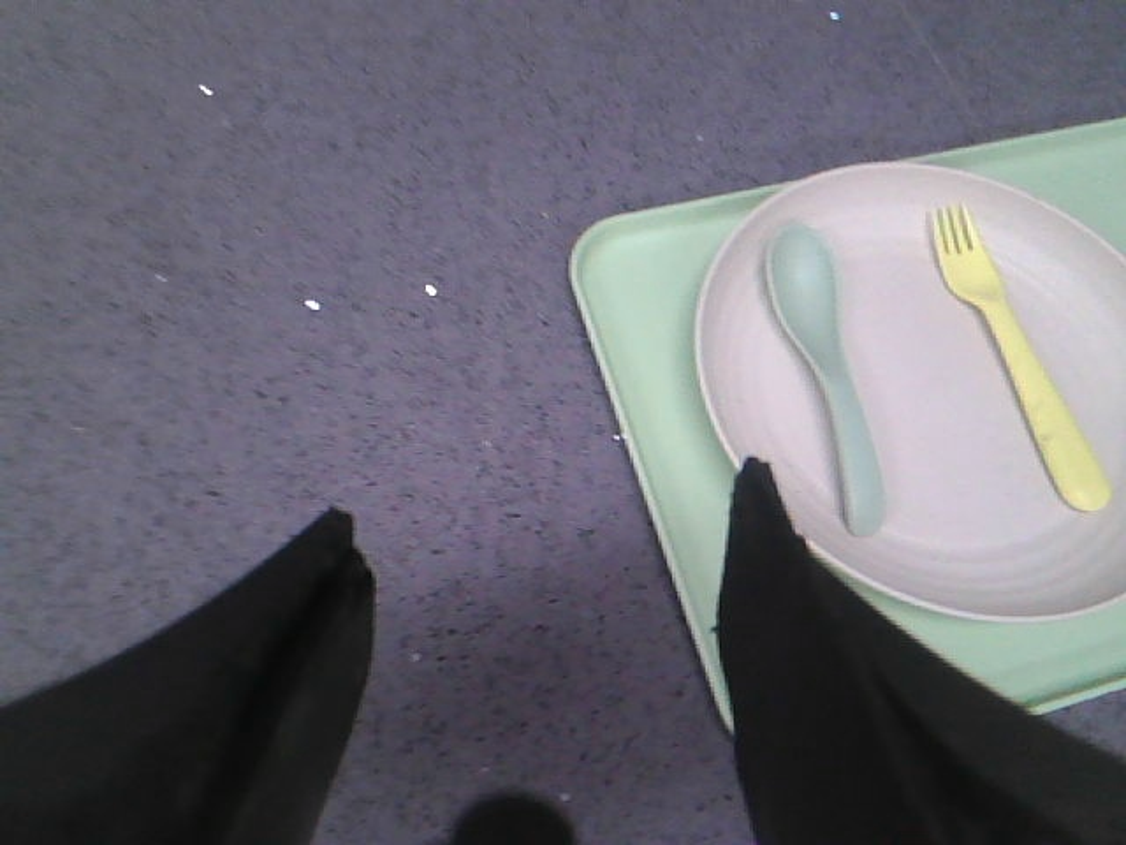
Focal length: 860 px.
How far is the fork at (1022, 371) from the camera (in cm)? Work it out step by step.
Physical span ≈ 16.2 cm
Edge pixels: (938, 209), (1093, 509)
Apparent span = √((1093 - 938)² + (509 - 209)²) = 338 px
Depth = focal length × physical span / apparent span = 860 × 16.2 / 338 = 41.2 cm
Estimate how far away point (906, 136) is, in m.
0.48
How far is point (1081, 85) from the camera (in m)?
0.51
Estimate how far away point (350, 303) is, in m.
0.42
